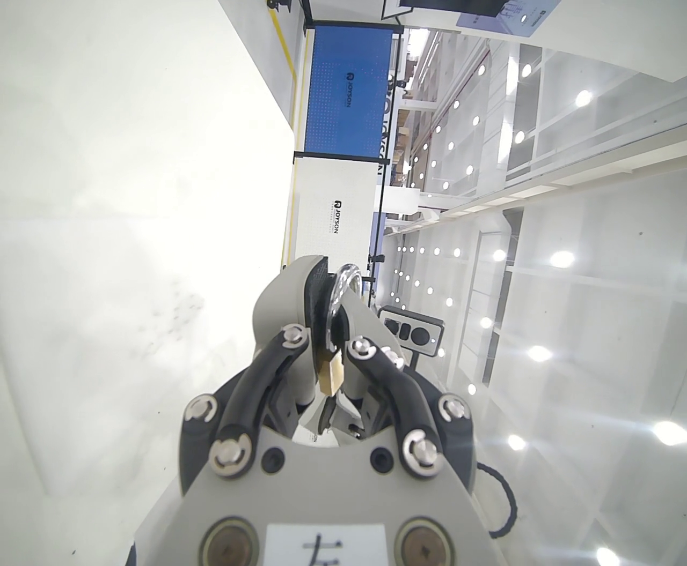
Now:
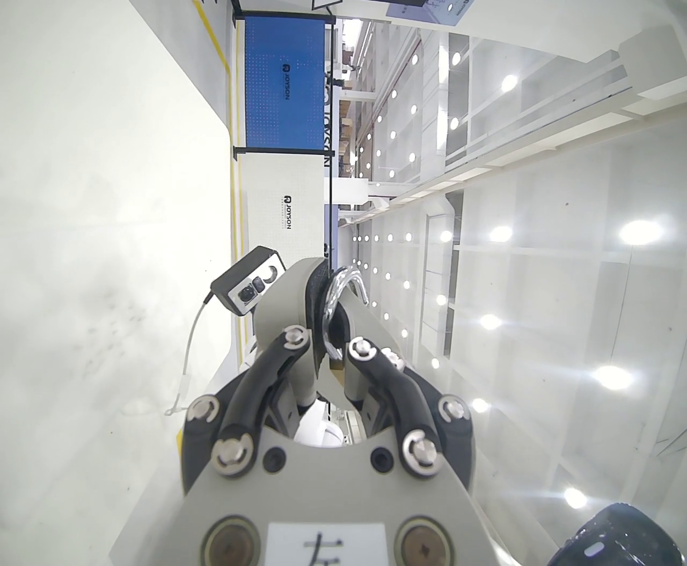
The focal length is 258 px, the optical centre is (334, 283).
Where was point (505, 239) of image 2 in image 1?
[566, 265]
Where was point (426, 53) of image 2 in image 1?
[494, 64]
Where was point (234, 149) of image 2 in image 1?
[294, 152]
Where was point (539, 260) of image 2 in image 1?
[603, 292]
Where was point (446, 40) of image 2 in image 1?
[517, 51]
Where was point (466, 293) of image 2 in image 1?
[515, 320]
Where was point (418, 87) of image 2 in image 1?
[483, 98]
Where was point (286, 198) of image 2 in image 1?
[337, 203]
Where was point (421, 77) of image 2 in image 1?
[486, 89]
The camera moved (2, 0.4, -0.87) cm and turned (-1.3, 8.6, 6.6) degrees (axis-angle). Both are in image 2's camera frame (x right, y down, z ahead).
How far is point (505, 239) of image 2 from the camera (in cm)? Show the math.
Same point in image 1: (566, 265)
Lens distortion: too large to triangulate
Depth ≈ 656.8 cm
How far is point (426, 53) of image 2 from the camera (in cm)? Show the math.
Same point in image 1: (494, 64)
Lens distortion: too large to triangulate
Depth ≈ 679.2 cm
